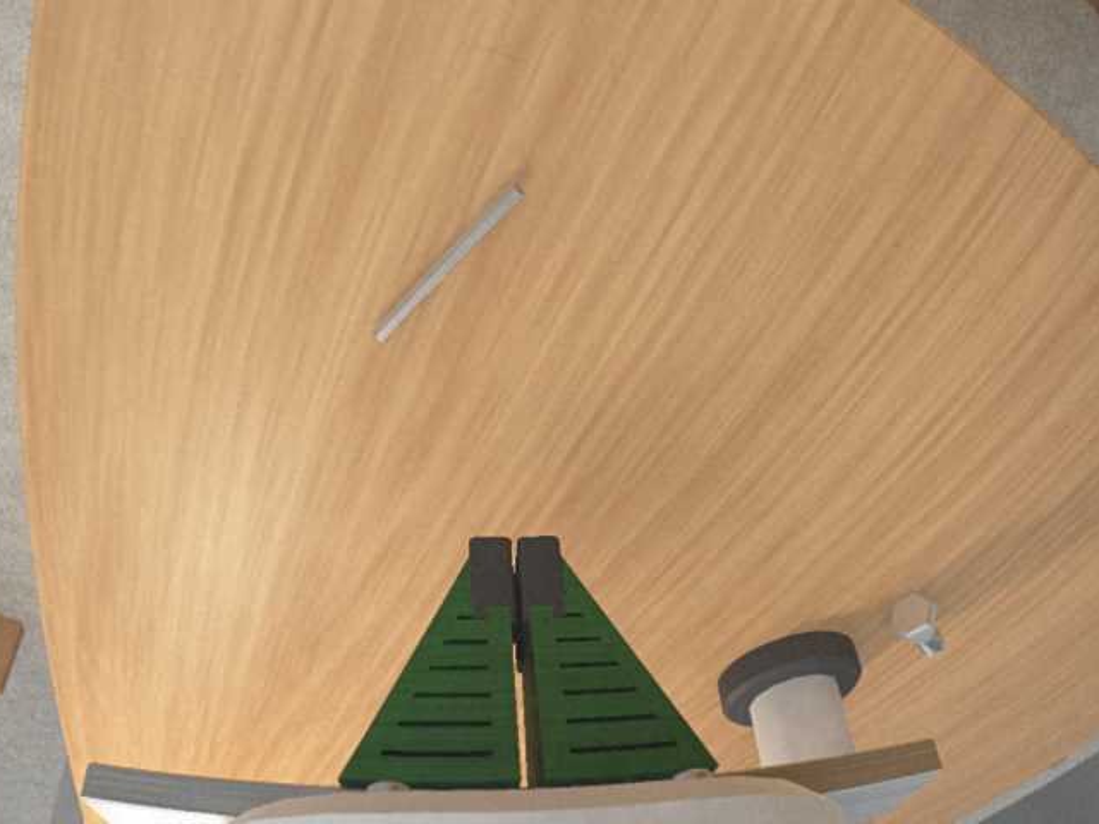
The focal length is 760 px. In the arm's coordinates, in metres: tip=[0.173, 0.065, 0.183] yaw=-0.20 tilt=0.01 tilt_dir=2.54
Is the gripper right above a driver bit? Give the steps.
Driver bit: pixel (449, 260)
Where the gripper would land: (487, 222)
Gap right in the image: about -0.012 m
Gap up in the image: about -0.014 m
Image right, in the arm's axes = (cos(yaw), sin(yaw)) = (cos(-0.20), sin(-0.20)) = (0.980, -0.199)
Image up, in the arm's axes = (-sin(yaw), cos(yaw)) = (0.199, 0.980)
Move = gap right * image right + gap up * image up = -0.012 * (0.980, -0.199) + (-0.014) * (0.199, 0.980) = (-0.015, -0.011) m
Goal = tip + move = (0.173, 0.065) + (-0.015, -0.011) = (0.158, 0.054) m
Distance to move = sqrt((-0.015)^2 + (-0.011)^2) = 0.019 m
Lined up (within 0.02 m)? 0.019 < 0.02, so yes
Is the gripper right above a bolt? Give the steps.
Bolt: pixel (917, 622)
Where the gripper would land: (487, 222)
Gap right in the image: about 0.245 m
Gap up in the image: about -0.217 m
Image right, in the arm's axes = (cos(yaw), sin(yaw)) = (cos(-0.20), sin(-0.20)) = (0.980, -0.199)
Image up, in the arm's axes = (-sin(yaw), cos(yaw)) = (0.199, 0.980)
Move = gap right * image right + gap up * image up = 0.245 * (0.980, -0.199) + (-0.217) * (0.199, 0.980) = (0.197, -0.261) m
Goal = tip + move = (0.173, 0.065) + (0.197, -0.261) = (0.370, -0.196) m
Distance to move = sqrt(0.197^2 + (-0.261)^2) = 0.327 m
Lined up (within 0.02 m)? 0.327 >= 0.02, so no
